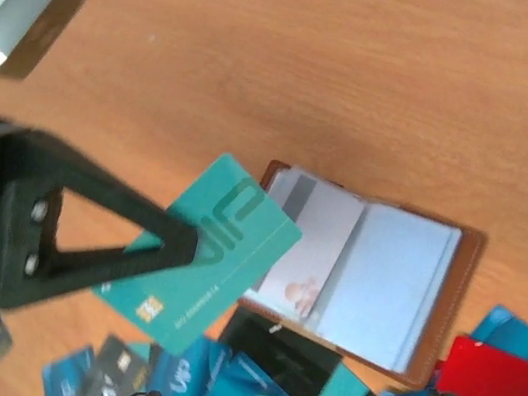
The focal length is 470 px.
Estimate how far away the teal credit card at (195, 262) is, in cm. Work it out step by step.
Real span ≈ 8.4 cm
Endpoints: (134, 324), (265, 193)
Span in pixels = sqrt((265 - 134)^2 + (324 - 193)^2) = 185 px
Depth = focal length * real span / span in pixels = 470 * 8.4 / 185 = 21.3 cm
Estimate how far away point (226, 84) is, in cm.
39.9
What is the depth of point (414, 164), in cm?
31.7
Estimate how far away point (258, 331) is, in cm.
32.2
